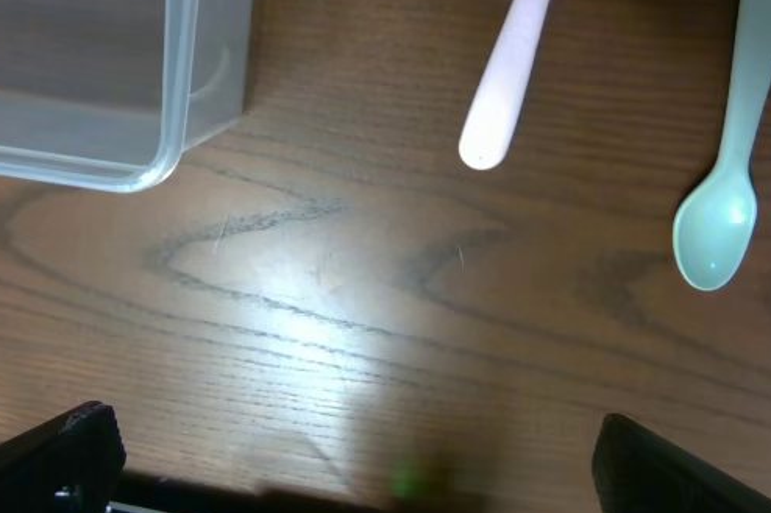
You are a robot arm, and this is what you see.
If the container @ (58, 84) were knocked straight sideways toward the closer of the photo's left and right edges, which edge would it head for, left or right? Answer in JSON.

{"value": "left"}

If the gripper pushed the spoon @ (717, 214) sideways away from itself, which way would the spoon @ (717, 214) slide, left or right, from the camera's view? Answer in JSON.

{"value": "right"}

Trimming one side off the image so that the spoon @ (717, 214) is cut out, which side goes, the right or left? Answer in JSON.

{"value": "right"}

